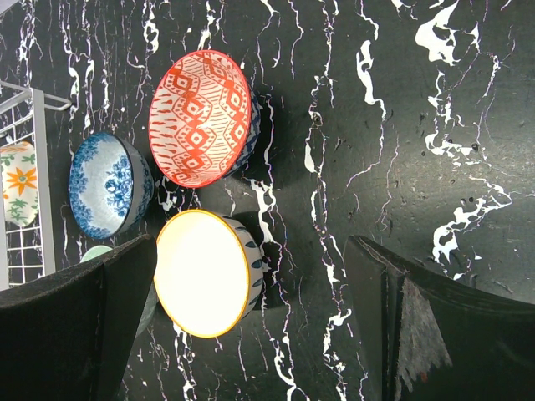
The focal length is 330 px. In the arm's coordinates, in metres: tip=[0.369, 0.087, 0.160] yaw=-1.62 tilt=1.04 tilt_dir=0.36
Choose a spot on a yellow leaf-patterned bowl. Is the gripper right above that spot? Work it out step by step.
Yellow leaf-patterned bowl: at (17, 156)
Going straight down, the gripper lands at: (349, 229)
Error right in the image ≈ -0.424 m
Error up in the image ≈ 0.087 m
Image right, in the arm's axes = (cos(yaw), sin(yaw)) = (cos(-1.62), sin(-1.62)) = (-0.049, -0.999)
Image up, in the arm's axes = (-sin(yaw), cos(yaw)) = (0.999, -0.049)
Move = error right × image right + error up × image up = -0.424 × (-0.049, -0.999) + 0.087 × (0.999, -0.049) = (0.108, 0.419) m
New position = tip + move = (0.369, 0.087) + (0.108, 0.419) = (0.477, 0.506) m
Distance to move = √(0.108² + 0.419²) = 0.433 m
Lined up (within 0.02 m)? 0.433 ≥ 0.02, so no
